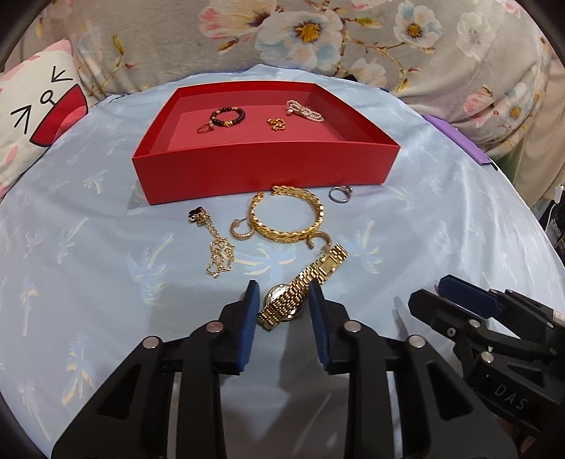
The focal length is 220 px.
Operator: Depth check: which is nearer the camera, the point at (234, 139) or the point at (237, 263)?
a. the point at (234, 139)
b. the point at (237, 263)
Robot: b
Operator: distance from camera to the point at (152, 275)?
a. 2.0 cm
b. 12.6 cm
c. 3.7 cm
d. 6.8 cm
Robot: b
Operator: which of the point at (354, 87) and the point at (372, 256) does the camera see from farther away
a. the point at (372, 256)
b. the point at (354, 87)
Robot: b
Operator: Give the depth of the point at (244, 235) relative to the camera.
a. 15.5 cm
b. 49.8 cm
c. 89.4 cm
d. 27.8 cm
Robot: a
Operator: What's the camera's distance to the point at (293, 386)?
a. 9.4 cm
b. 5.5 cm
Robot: a
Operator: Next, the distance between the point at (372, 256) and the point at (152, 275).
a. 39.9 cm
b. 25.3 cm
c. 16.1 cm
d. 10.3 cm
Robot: c
